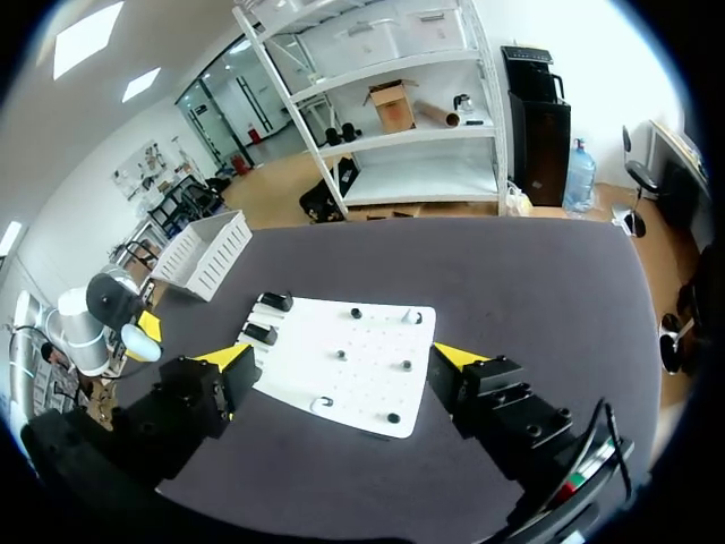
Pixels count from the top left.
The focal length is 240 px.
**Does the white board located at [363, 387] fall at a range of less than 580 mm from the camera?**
yes

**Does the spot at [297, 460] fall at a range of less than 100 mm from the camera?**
no

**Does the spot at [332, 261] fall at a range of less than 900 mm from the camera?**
yes

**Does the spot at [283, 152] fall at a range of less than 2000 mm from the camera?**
no

